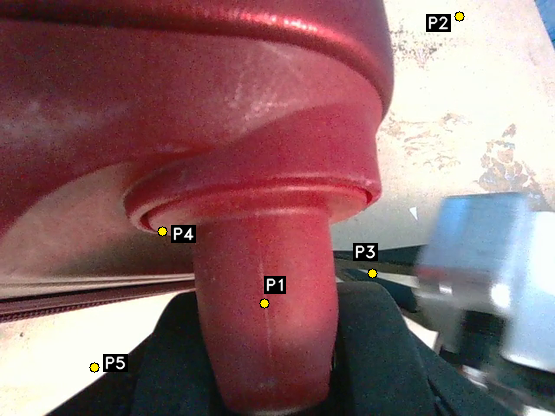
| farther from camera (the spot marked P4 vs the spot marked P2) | the spot marked P2 |
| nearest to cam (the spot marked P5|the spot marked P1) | the spot marked P1 |
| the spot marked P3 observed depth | 205 mm |
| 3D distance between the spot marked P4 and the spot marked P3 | 162 mm |
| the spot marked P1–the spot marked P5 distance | 234 mm |
